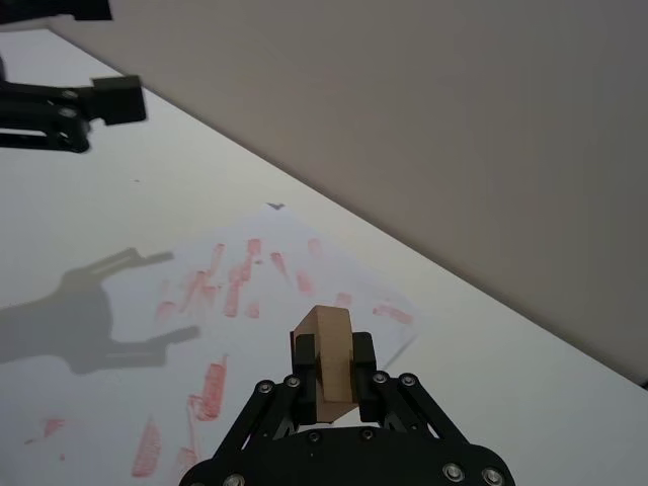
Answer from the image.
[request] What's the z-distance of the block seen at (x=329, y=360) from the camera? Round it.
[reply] It's 0.16 meters away.
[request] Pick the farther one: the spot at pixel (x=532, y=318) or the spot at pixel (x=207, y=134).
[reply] The spot at pixel (x=207, y=134) is more distant.
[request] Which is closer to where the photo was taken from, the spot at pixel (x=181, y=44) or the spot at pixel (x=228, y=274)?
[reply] The spot at pixel (x=228, y=274) is closer.
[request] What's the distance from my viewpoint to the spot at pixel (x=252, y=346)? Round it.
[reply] The camera is 0.31 meters from the spot at pixel (x=252, y=346).
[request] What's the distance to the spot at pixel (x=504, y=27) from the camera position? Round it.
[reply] I'd estimate 0.32 meters.
